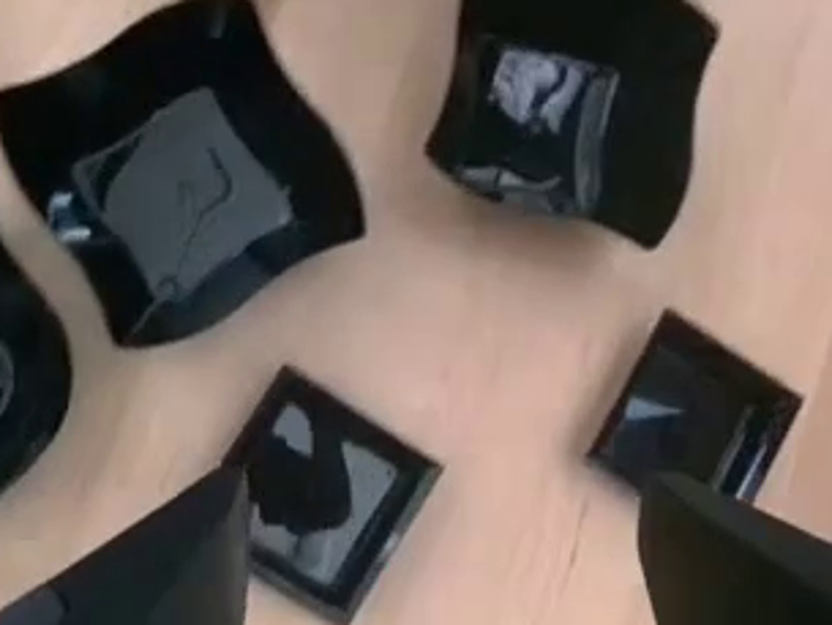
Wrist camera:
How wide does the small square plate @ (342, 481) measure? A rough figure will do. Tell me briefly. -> About 6 centimetres, judging by the image.
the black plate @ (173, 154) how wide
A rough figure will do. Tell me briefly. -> 9 centimetres
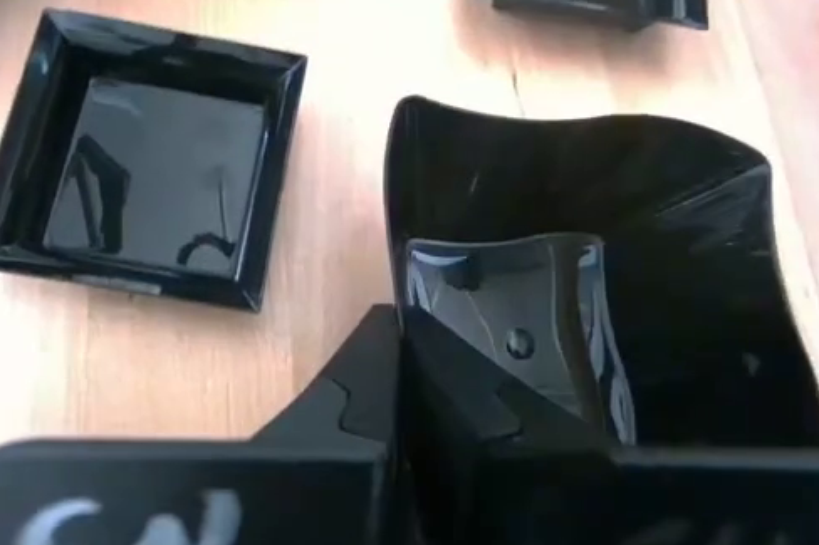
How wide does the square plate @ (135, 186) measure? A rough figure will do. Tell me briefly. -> About 6 centimetres, judging by the image.
